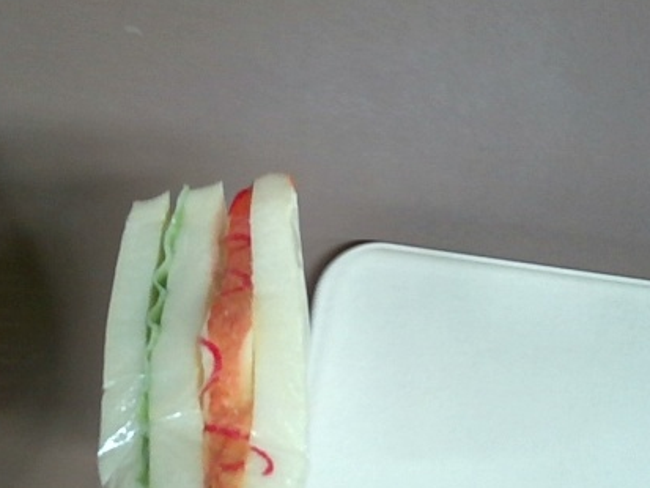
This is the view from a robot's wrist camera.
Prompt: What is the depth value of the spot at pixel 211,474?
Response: 13.3 centimeters

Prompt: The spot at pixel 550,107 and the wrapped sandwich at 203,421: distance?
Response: 28.5 centimeters

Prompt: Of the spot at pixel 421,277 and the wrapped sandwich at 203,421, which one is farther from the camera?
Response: the spot at pixel 421,277

